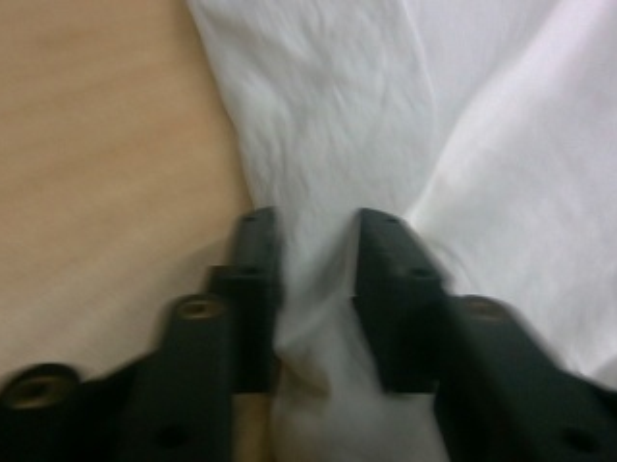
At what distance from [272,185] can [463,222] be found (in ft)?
0.204

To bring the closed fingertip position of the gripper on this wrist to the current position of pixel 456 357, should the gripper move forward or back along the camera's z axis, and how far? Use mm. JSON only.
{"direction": "back", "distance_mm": 46}

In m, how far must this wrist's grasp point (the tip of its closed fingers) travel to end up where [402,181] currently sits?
0.040

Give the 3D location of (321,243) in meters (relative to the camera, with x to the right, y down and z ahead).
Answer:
(0.003, 0.003, 0.110)

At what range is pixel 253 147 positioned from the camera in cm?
12.8

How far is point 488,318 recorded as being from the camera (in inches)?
2.78

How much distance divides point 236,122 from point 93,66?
2.79 inches

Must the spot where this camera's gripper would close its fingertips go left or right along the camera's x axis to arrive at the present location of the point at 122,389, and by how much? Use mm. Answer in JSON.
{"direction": "left", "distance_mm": 29}

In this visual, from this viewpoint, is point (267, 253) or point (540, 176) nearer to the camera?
point (267, 253)

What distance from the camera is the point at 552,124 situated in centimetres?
17.3

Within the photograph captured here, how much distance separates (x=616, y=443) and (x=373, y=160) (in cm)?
9.4

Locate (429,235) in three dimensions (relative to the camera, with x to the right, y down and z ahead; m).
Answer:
(0.036, 0.001, 0.130)

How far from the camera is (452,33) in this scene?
16.9 centimetres

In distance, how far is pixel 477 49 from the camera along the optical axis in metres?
0.172

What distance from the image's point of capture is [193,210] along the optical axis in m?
0.134

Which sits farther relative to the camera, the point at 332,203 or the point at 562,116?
the point at 562,116

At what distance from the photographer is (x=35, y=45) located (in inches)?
6.24

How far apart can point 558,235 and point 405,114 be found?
66 millimetres

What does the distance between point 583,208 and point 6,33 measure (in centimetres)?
23.1

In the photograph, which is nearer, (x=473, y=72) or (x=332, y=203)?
(x=332, y=203)

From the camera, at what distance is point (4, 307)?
11.1cm

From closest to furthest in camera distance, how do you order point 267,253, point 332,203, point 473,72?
point 267,253, point 332,203, point 473,72

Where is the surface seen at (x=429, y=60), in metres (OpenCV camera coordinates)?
(0.044, -0.063, 0.159)

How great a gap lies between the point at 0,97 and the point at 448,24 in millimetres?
172

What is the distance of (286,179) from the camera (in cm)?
12.1

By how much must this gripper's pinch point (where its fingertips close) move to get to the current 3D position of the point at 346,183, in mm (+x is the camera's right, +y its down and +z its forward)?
(10, -21, 10)

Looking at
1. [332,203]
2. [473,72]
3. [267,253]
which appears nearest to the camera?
[267,253]
